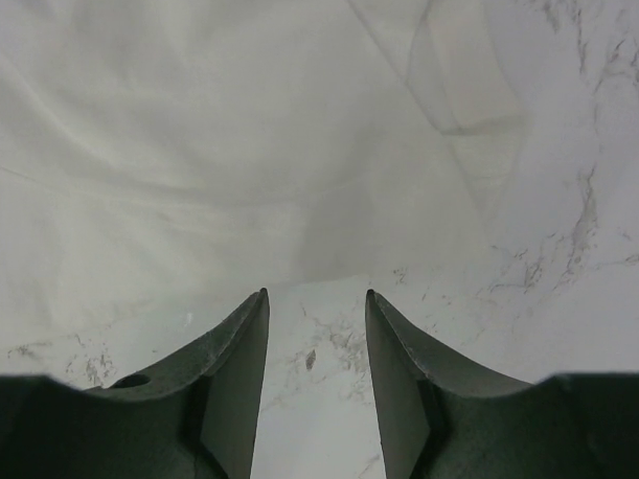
Which of the two, the spot at pixel (85, 45) or the spot at pixel (477, 75), is further from the camera?
spot at pixel (477, 75)
Which is further into the scene, the spot at pixel (207, 53) or the spot at pixel (301, 366)?
spot at pixel (301, 366)
ok so the spot at pixel (23, 250) and the spot at pixel (472, 238), which one is further away from the camera in this shot
spot at pixel (472, 238)
Camera distance of the spot at pixel (466, 51)? (Unit: metres) Digits only.
0.203
How far is the spot at pixel (207, 53) from the spot at pixel (477, 75)? (Unit: metres) Digits only.
0.132
what is distance between the spot at pixel (85, 45) and the spot at pixel (23, 250)
(Unit: metres) Digits only.
0.097
Could you work out the distance between the spot at pixel (301, 366) and the spot at pixel (472, 238)? (Unit: metres) Digits only.
0.123
